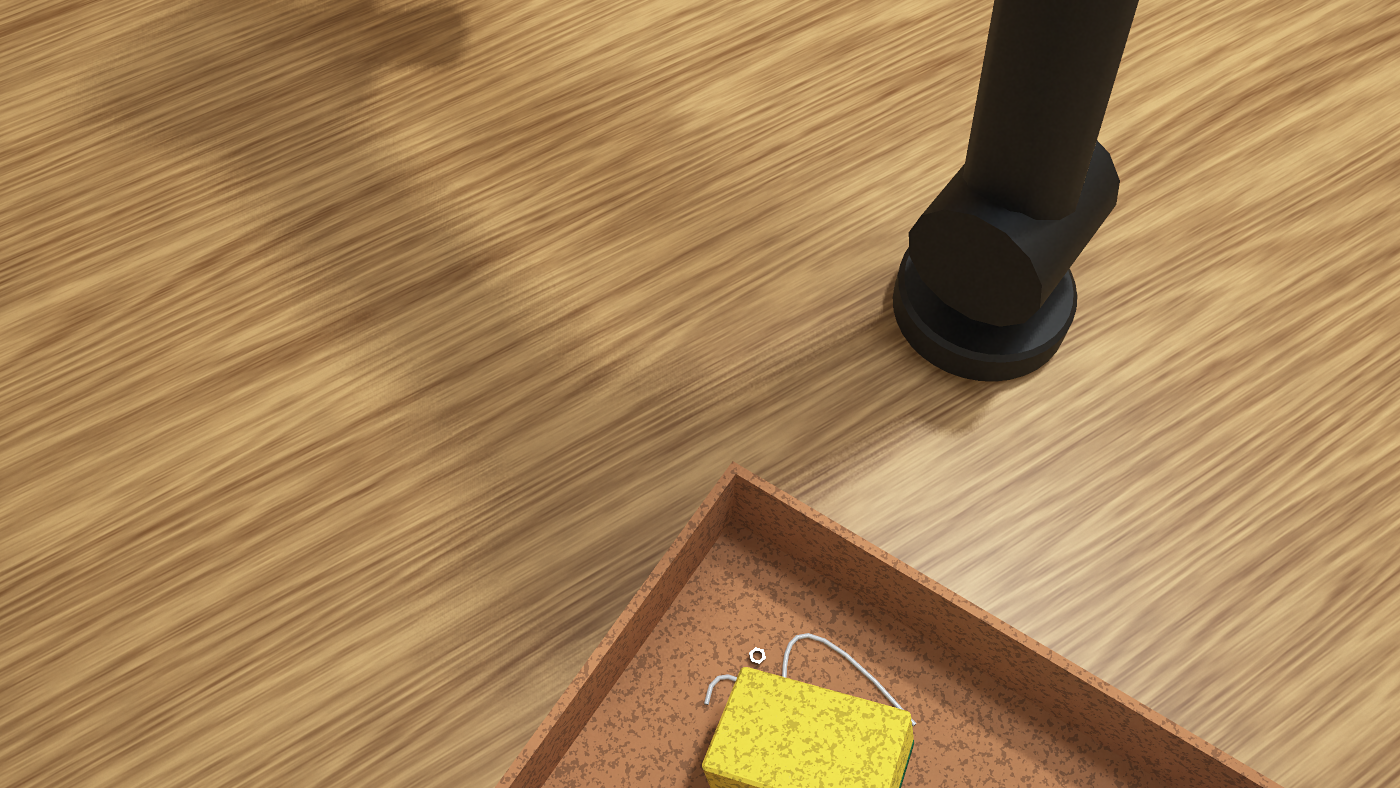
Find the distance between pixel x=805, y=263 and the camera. about 97 cm
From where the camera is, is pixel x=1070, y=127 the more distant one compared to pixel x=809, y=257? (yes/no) no
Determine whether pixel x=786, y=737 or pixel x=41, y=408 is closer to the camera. pixel x=786, y=737
